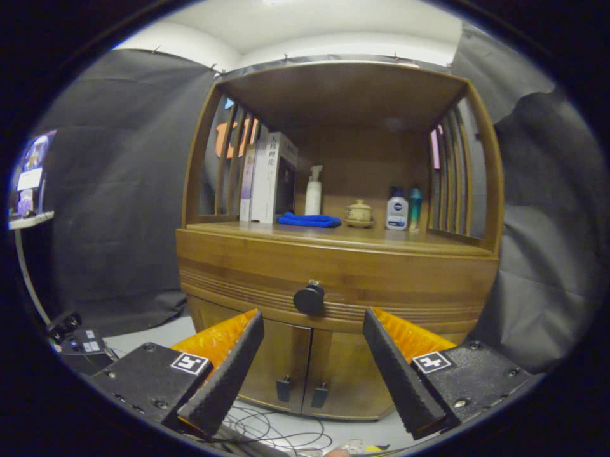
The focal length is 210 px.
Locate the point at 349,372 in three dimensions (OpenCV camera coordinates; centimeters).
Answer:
(7.7, 30.7, 28.0)

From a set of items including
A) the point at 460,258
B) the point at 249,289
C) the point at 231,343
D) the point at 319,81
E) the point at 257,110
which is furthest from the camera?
the point at 257,110

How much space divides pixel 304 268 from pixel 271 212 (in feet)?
0.87

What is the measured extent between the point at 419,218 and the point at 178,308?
1.51 m

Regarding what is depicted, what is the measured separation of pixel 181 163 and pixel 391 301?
1.42 metres

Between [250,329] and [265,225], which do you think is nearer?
[250,329]

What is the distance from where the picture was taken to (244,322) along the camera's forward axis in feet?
0.40

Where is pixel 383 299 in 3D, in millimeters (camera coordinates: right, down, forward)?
(108, 113, 253)

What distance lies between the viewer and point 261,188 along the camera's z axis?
1.676ft

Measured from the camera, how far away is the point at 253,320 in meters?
0.13

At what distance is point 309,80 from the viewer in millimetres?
339

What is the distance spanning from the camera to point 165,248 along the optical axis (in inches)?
42.92

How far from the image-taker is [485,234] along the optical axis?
23.0cm

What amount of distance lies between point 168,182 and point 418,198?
1.34 meters

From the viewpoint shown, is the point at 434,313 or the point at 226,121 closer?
the point at 434,313

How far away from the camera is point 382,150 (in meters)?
0.58

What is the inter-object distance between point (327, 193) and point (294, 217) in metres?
0.18

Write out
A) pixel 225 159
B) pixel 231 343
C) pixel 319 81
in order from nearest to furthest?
1. pixel 231 343
2. pixel 319 81
3. pixel 225 159

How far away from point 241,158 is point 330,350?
1.859 feet

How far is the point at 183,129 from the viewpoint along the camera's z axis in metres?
1.07

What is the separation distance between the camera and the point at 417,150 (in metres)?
0.55

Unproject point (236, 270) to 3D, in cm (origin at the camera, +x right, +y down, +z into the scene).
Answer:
(-11.1, 7.7, 31.1)

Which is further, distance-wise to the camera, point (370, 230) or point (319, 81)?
point (370, 230)
